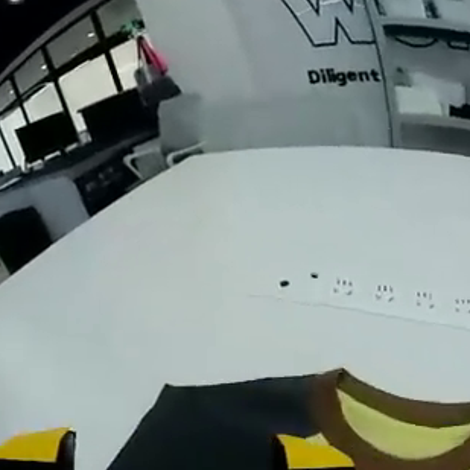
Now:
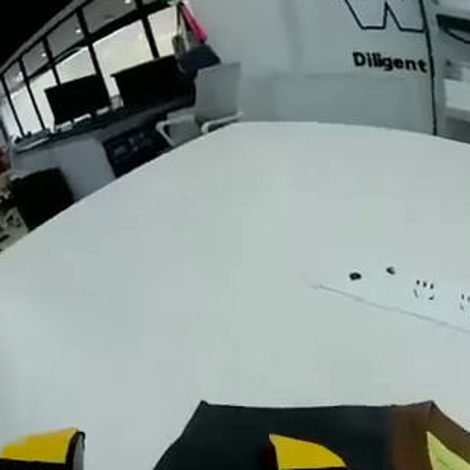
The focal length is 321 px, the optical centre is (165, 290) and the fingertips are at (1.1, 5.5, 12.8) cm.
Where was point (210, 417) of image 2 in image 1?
[172, 396]
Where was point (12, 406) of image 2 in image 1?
[8, 417]
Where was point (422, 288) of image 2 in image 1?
[342, 286]
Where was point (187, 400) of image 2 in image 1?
[155, 388]
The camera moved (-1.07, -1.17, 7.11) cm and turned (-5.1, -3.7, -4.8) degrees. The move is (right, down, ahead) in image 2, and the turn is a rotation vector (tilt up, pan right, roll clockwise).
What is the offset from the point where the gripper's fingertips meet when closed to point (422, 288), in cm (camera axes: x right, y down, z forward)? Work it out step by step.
In image 1: (342, 286)
Lens distortion: too large to triangulate
Depth: about 19.1 cm
Right of the camera: about 19.9 cm
Down from the camera: about -0.2 cm
Offset = (right, down, depth) - fingertips = (19.9, -0.2, 19.1) - (1.1, 5.5, 12.8) = (18.8, -5.7, 6.3) cm
Would closing now pinch that exact spot? no
